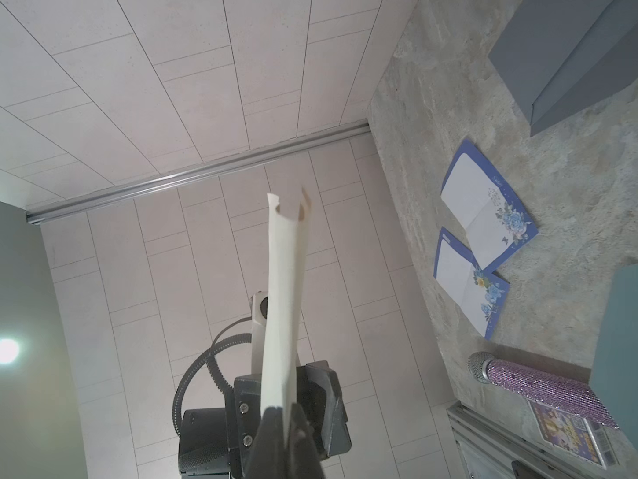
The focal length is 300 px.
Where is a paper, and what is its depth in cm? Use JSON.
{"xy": [477, 195], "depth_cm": 47.5}
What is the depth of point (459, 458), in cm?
73.6
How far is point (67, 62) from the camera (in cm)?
42.3
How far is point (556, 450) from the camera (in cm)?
44.2
